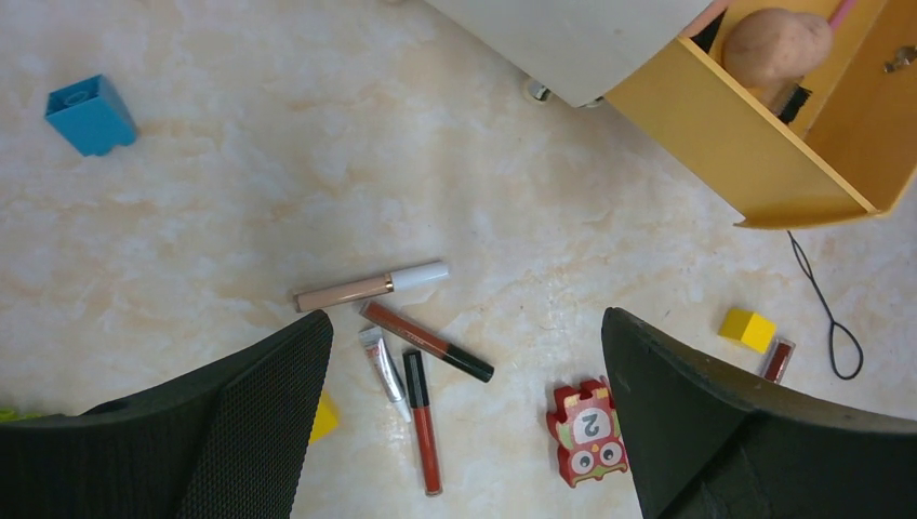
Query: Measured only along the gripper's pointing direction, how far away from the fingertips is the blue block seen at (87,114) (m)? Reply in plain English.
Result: To be level with the blue block seen at (87,114), the gripper must still advance 0.153 metres.
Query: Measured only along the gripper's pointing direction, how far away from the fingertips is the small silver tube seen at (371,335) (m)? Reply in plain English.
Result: To be level with the small silver tube seen at (371,335), the gripper must still advance 0.086 metres.
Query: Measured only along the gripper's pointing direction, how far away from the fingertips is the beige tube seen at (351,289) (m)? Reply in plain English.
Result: To be level with the beige tube seen at (351,289), the gripper must still advance 0.106 metres.
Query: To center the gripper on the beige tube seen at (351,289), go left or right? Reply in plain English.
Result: With respect to the fingers, the beige tube seen at (351,289) is located on the left.
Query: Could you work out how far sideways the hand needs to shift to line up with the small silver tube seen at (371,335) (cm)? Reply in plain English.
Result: The lateral move that lines the hand up with the small silver tube seen at (371,335) is 6.5 centimetres left.
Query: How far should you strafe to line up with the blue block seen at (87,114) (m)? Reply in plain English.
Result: To be in line with the blue block seen at (87,114), the fingertips should slide 0.218 metres left.
